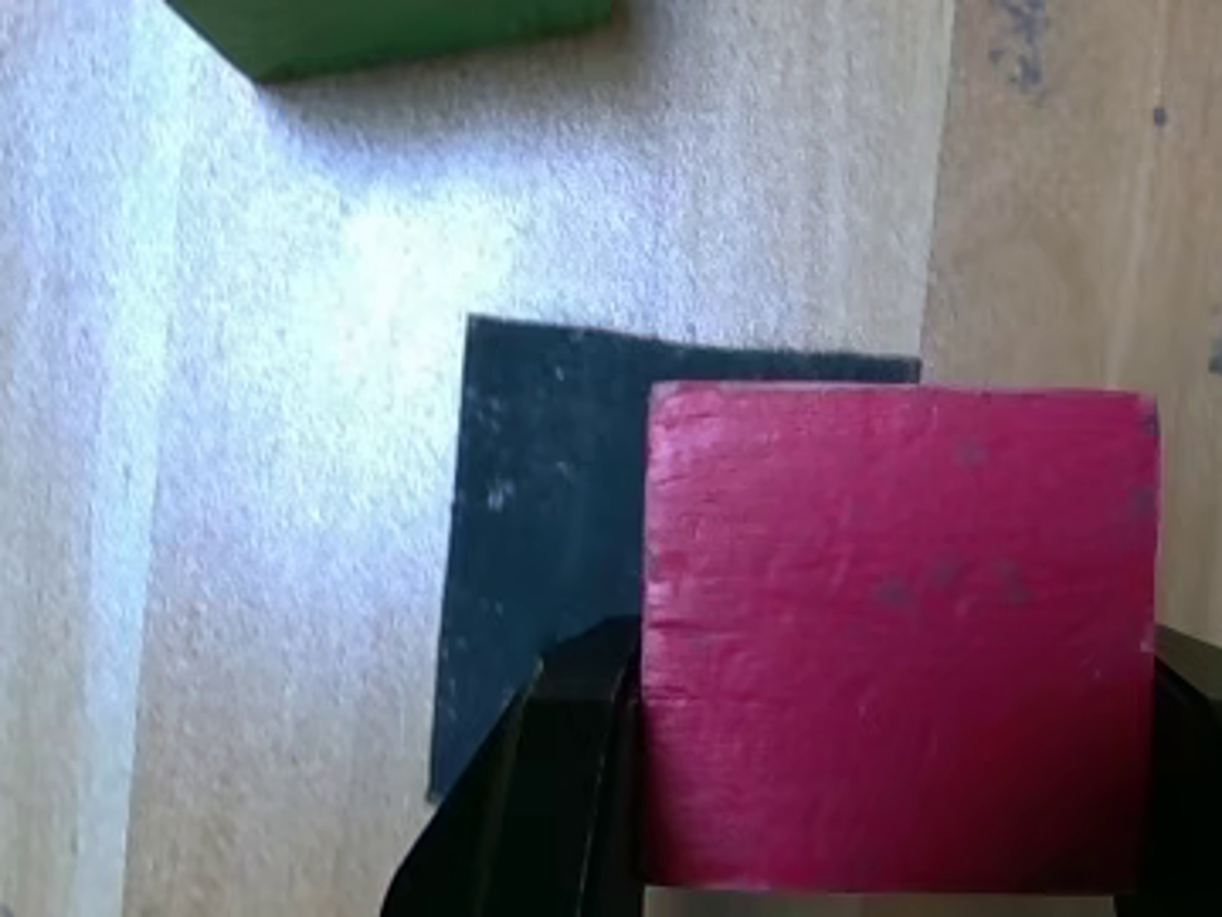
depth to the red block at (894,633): 10.3 cm
